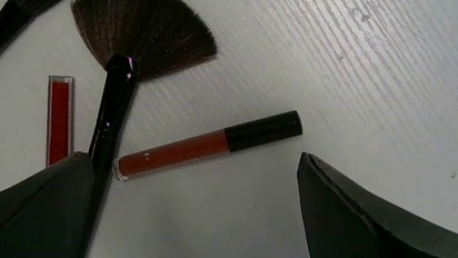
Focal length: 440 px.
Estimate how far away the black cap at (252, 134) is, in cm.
22.3
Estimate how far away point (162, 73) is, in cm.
23.5
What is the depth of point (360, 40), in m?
0.219
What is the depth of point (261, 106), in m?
0.231
